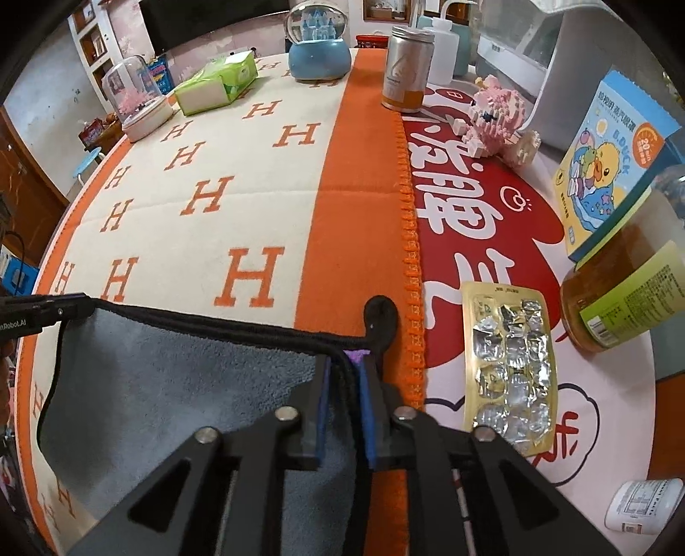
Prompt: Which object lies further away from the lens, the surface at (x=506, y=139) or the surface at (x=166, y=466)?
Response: Probably the surface at (x=506, y=139).

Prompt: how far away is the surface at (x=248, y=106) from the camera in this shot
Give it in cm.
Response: Roughly 28.7 centimetres.

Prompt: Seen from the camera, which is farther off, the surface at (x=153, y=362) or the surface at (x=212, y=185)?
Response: The surface at (x=212, y=185) is further.

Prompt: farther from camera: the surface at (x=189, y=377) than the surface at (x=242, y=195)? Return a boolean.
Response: false

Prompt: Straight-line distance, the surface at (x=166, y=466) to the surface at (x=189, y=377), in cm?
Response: Best guess: 10.0 centimetres.

